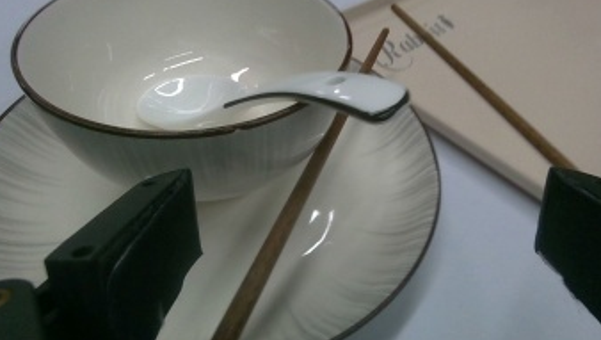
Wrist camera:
Depth reading at the surface at (329, 262)? No need to be exact. -> ~159 mm
Need depth of the surface at (592, 219) from the camera. No need to be exact. -> ~71 mm
Depth order question: does the white spoon at (306, 93) come after the surface at (258, 171) going away from the camera? Reply YES or NO. -> NO
Estimate the distance between the camera and the surface at (372, 239). No need to be exact. -> ~162 mm
how far the white spoon at (306, 93) from the surface at (329, 262)
No need to be exact. -> ~78 mm
